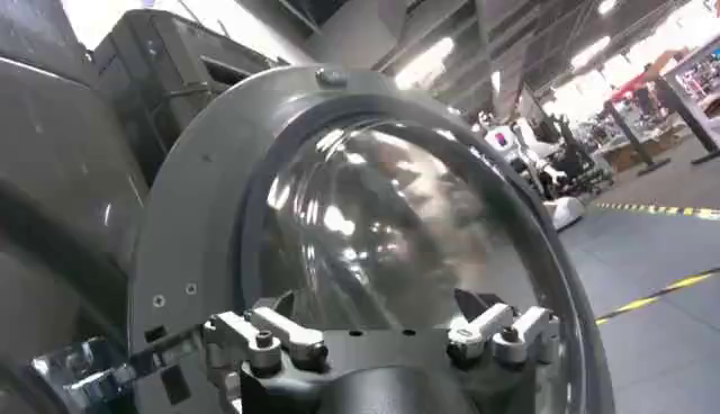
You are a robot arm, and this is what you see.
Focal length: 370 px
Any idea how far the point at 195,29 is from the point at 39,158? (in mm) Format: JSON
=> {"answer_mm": 342}
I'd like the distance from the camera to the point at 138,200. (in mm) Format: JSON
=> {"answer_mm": 280}
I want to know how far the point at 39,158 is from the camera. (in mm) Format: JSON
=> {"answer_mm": 235}
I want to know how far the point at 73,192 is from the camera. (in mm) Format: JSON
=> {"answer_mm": 241}
